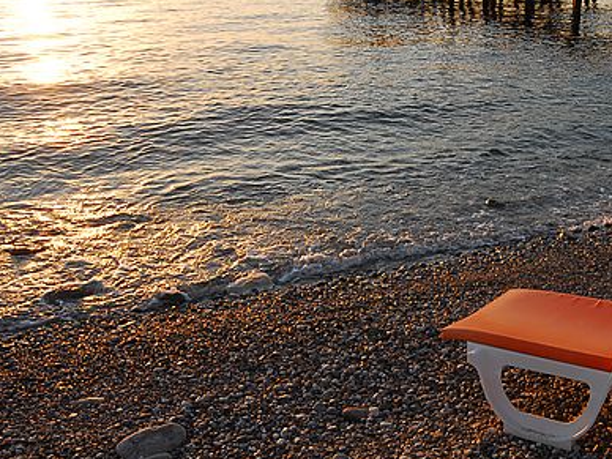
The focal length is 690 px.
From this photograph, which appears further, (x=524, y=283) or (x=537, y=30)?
(x=537, y=30)

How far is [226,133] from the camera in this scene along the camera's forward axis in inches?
574

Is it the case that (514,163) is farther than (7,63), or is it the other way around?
(7,63)

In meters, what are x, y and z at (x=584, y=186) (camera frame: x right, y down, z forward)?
(4.18, -0.66, 9.84)

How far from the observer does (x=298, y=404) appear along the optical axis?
450 centimetres

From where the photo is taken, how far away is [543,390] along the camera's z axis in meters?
4.04

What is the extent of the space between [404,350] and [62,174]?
844 centimetres

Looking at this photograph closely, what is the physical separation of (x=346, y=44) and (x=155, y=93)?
11485mm

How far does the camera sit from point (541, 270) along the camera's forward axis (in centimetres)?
652

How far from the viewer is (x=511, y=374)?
4320 mm

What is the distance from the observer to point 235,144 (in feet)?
44.9

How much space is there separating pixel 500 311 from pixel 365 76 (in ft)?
59.0

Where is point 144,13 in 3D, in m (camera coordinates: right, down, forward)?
(-8.41, -11.81, 41.46)

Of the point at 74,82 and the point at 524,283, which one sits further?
the point at 74,82

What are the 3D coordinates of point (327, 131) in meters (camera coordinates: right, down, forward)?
(0.52, -2.00, 14.54)

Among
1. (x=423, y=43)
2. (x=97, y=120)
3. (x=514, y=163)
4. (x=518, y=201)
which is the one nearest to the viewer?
(x=518, y=201)

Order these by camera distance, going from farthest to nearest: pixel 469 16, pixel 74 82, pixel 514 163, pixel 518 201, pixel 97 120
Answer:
pixel 469 16 > pixel 74 82 > pixel 97 120 > pixel 514 163 > pixel 518 201

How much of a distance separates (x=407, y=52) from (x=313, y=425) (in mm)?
23377

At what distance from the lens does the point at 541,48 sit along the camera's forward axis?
88.0 ft

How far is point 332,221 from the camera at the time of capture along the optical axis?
9165mm

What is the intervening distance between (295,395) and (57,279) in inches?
155

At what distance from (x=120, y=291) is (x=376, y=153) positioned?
6337mm

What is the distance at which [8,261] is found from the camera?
27.6 ft
